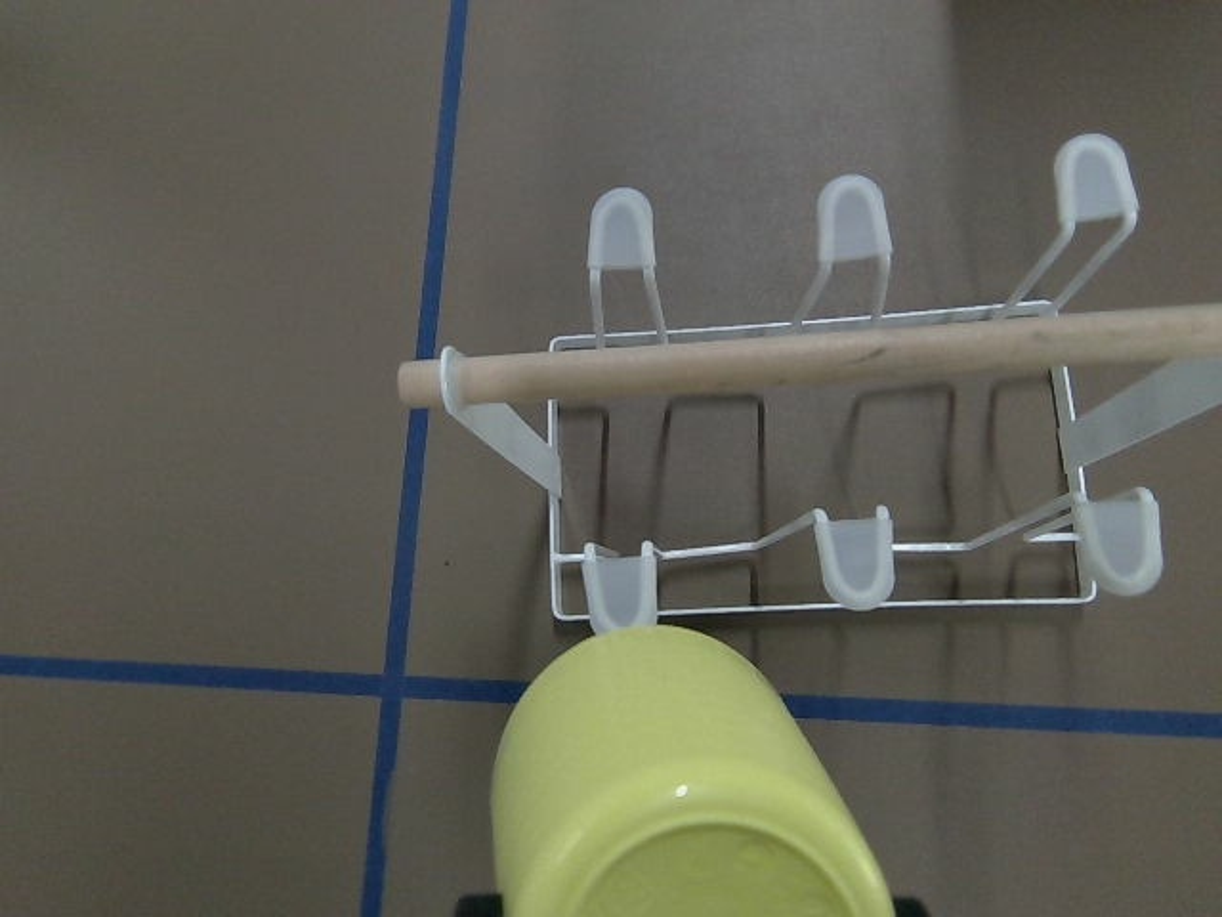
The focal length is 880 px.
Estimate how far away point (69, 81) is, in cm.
50.0
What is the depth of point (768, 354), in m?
0.235
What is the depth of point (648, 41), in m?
0.455
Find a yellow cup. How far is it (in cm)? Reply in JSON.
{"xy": [663, 791], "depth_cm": 13.2}
